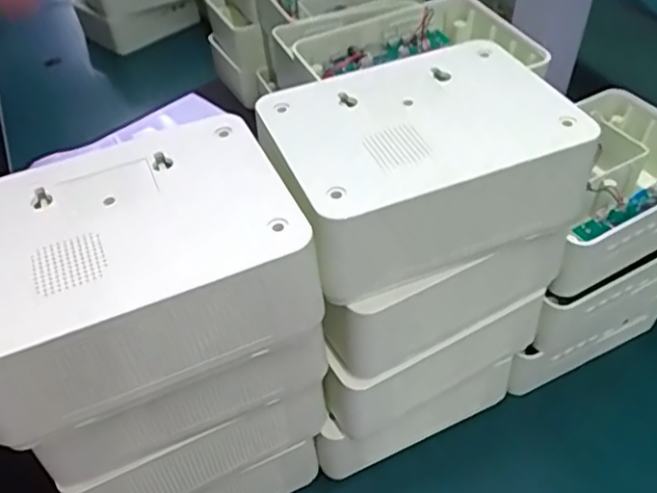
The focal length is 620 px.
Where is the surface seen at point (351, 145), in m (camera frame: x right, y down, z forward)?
(0.010, -0.045, 0.282)

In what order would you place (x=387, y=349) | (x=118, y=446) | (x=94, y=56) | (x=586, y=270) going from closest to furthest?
1. (x=118, y=446)
2. (x=387, y=349)
3. (x=586, y=270)
4. (x=94, y=56)

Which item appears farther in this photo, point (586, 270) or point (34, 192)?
point (586, 270)

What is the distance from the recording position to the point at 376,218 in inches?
10.09

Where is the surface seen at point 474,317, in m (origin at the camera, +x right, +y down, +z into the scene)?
(0.079, 0.038, 0.338)

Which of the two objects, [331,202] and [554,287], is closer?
[331,202]

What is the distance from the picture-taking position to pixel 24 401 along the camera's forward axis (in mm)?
225

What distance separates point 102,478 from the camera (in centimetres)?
29.3

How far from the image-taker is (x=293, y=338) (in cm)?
26.8

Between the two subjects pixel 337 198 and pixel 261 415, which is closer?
pixel 337 198

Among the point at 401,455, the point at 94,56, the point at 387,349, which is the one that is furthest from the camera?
the point at 94,56

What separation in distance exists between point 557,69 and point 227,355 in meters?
0.360

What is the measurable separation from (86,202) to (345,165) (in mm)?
109

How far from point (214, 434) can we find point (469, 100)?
0.687ft

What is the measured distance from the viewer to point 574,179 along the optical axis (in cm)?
29.0

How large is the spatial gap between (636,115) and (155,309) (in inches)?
14.57

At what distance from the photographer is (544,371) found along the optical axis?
1.421 ft

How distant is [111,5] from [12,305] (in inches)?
21.78

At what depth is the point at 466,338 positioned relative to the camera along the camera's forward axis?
0.351 m

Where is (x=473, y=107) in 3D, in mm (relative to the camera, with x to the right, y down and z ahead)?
(71, -69, 307)

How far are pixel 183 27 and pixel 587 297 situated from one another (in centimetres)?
67.5

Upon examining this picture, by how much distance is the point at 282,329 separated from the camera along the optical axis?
0.855ft

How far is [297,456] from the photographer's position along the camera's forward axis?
1.223 ft
